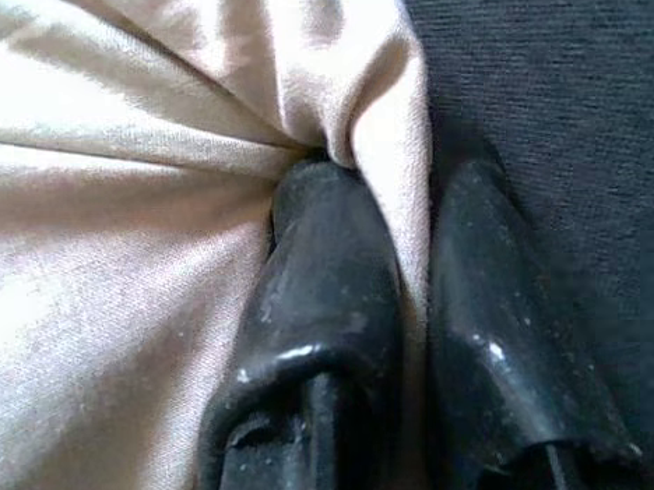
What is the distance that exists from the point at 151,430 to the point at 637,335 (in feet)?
0.218

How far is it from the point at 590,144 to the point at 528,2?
0.84 inches

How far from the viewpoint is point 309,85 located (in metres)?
0.071

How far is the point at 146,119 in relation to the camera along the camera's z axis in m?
0.080

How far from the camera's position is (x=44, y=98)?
80 millimetres

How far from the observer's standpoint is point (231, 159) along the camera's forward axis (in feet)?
0.263

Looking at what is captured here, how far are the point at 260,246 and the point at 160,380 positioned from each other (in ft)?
0.072

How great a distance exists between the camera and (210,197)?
8.1 centimetres

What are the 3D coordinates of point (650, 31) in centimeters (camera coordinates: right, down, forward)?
(4.1, -2.7, 6.8)

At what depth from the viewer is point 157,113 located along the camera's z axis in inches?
3.14

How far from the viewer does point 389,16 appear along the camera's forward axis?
0.074 m

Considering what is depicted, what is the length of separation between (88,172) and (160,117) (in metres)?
0.012

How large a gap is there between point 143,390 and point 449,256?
4.1 cm

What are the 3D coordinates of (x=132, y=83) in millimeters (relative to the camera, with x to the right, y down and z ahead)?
(-27, -22, 79)

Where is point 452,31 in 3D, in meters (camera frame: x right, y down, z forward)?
(0.018, -0.031, 0.079)

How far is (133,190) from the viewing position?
3.13 inches

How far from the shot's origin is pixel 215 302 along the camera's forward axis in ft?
0.254

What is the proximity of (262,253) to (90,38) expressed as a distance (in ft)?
0.122
